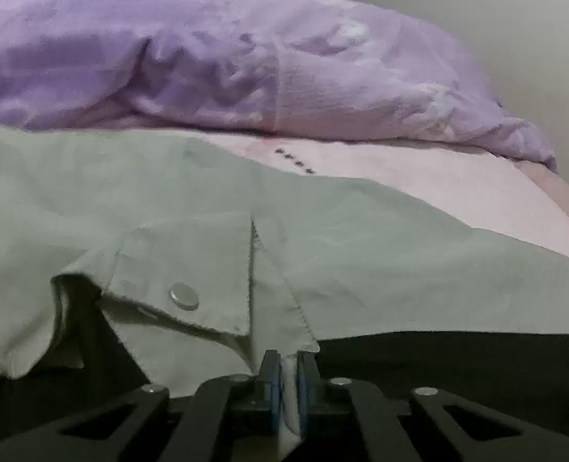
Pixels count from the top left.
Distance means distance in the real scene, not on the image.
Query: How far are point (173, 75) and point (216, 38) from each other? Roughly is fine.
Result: 0.06 m.
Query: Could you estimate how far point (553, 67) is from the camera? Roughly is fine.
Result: 0.99 m.
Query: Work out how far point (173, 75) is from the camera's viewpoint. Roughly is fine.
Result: 0.30 m.
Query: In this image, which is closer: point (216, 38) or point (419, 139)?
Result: Point (216, 38).
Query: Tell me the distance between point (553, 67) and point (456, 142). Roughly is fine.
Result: 0.96 m.
